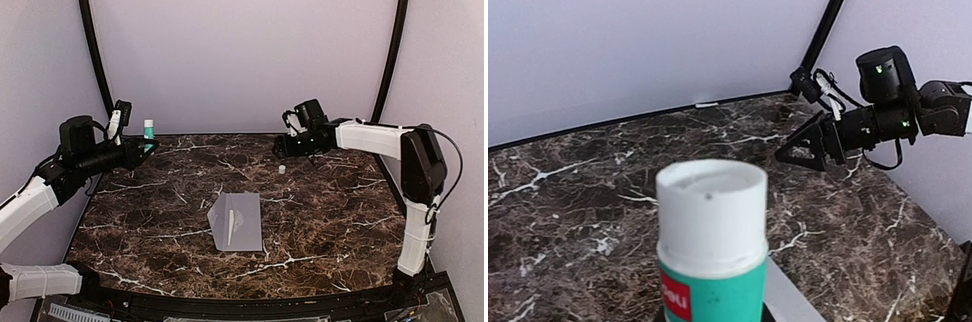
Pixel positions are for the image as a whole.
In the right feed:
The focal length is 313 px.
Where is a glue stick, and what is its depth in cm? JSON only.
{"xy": [712, 249], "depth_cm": 5.4}
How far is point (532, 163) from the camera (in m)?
0.464
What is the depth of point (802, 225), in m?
0.529
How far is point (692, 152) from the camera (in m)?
0.598
